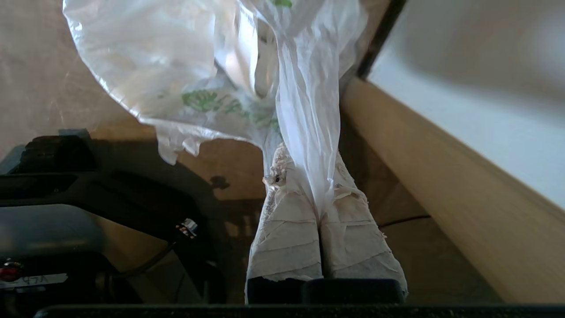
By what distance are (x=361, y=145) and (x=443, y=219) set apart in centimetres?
40.8

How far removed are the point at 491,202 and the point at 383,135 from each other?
0.696 feet

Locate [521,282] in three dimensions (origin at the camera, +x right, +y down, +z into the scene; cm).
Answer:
(19.3, 9.9, 22.8)

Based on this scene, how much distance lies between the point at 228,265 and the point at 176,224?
0.395 m

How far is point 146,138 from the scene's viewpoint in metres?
0.618

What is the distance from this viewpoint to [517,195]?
249 millimetres

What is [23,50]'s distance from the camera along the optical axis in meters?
0.507

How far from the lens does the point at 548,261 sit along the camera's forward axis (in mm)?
216

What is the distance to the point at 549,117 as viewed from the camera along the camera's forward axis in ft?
0.832

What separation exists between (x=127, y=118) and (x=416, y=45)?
0.566 metres

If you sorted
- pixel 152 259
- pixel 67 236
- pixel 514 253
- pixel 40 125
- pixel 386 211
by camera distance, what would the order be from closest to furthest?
pixel 514 253
pixel 67 236
pixel 152 259
pixel 40 125
pixel 386 211

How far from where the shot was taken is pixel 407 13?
50.9 centimetres

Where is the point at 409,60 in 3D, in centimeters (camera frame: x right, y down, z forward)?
(20.9, -16.3, 46.6)

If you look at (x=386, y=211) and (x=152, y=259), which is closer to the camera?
(x=152, y=259)

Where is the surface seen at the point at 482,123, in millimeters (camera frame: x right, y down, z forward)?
(221, -41, 313)

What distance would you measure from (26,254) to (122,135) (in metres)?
0.272

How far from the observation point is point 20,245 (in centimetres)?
40.5

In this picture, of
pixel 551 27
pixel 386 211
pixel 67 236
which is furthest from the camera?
pixel 386 211

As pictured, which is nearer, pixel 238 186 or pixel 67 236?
pixel 67 236

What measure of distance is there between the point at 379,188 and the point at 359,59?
1.148ft

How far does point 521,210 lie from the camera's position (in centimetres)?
24.3

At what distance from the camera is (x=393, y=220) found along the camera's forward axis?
847 mm

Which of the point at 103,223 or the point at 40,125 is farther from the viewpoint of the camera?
the point at 40,125
